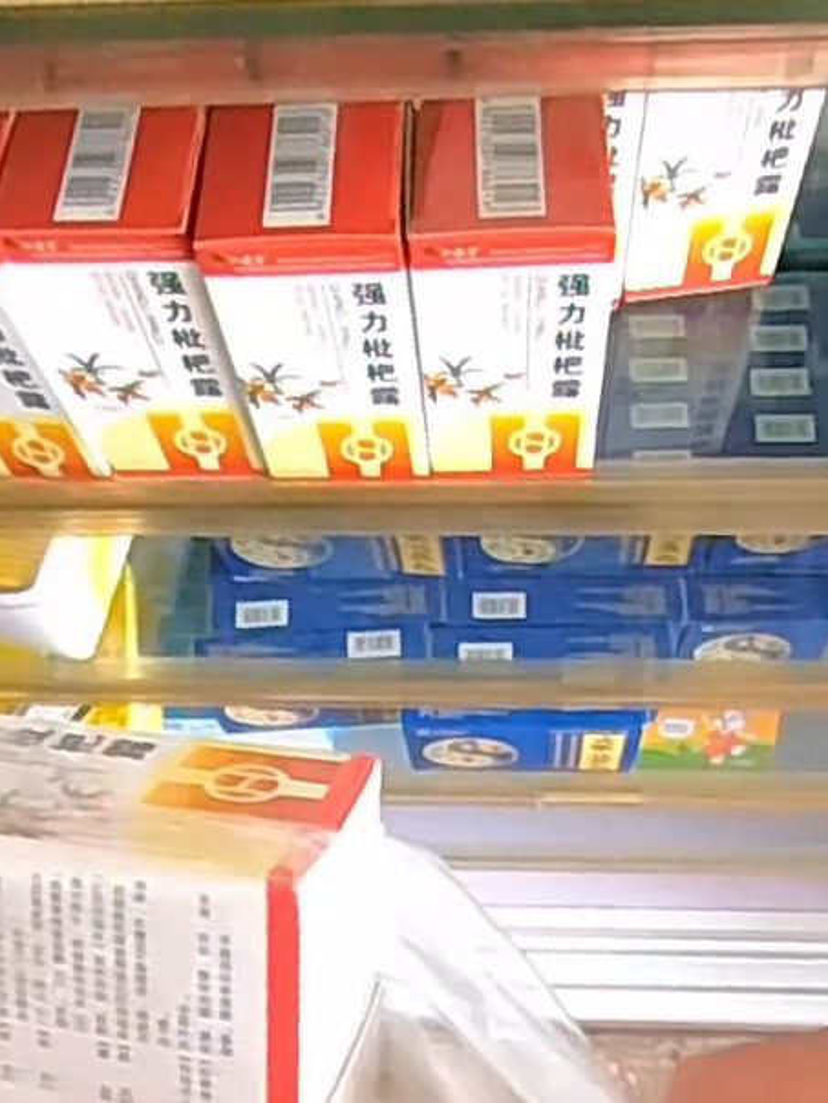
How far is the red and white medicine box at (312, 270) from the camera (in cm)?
39.0
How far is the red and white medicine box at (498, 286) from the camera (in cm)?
38.7
